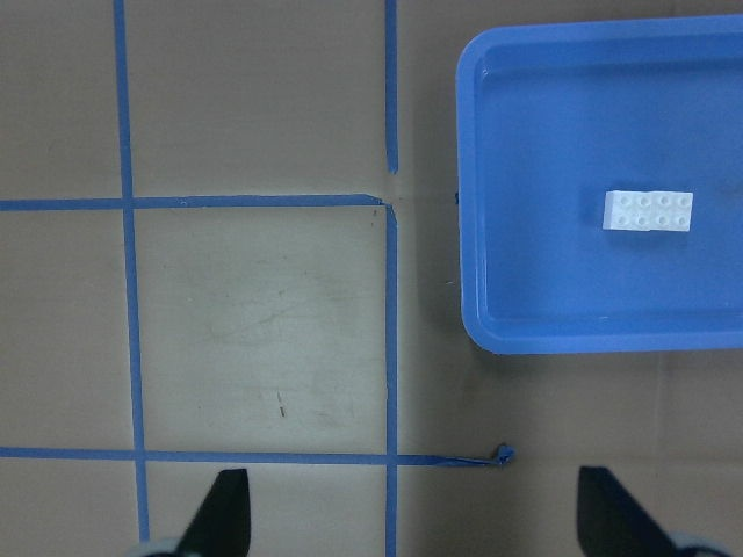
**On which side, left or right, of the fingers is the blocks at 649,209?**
right

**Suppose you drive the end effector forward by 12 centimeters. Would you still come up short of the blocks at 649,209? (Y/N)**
Y

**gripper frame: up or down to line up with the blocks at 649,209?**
up

